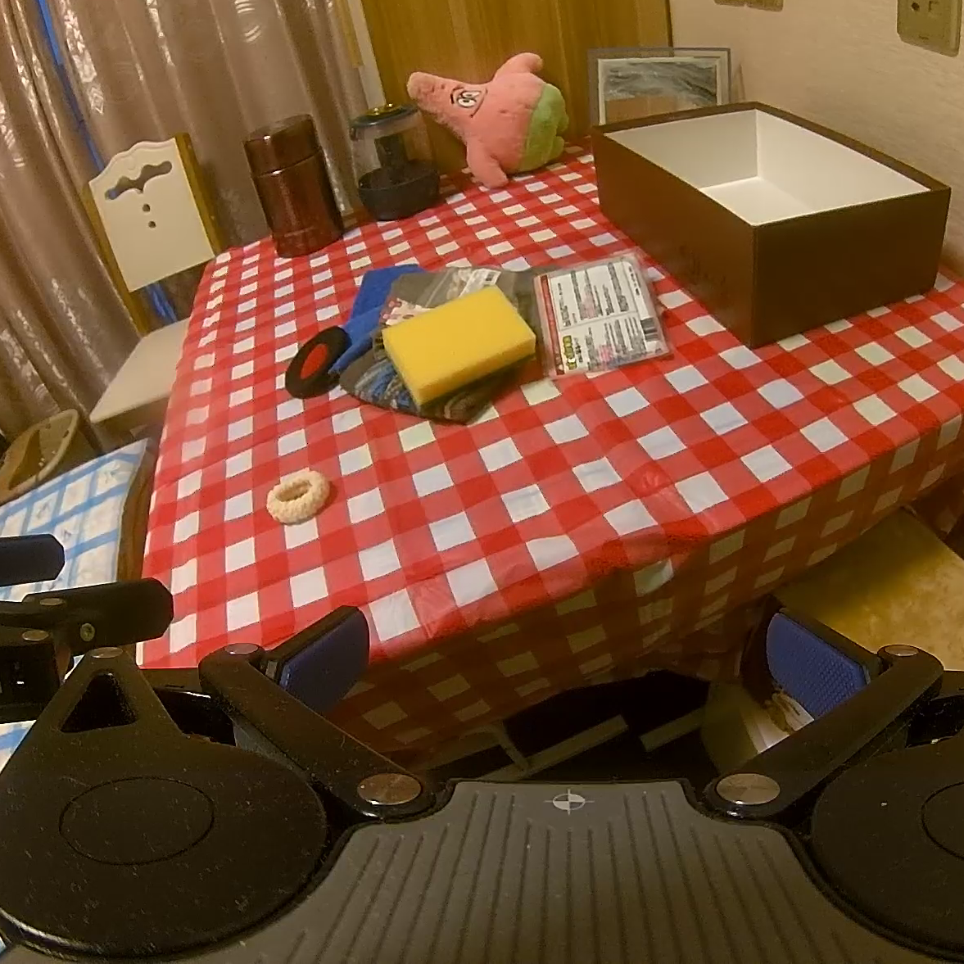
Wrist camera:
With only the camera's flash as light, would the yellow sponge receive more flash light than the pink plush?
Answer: yes
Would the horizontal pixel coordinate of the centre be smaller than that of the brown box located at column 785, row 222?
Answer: yes
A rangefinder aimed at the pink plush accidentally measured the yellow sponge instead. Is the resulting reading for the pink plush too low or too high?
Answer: too low
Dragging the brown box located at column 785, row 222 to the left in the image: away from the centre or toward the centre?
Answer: toward the centre
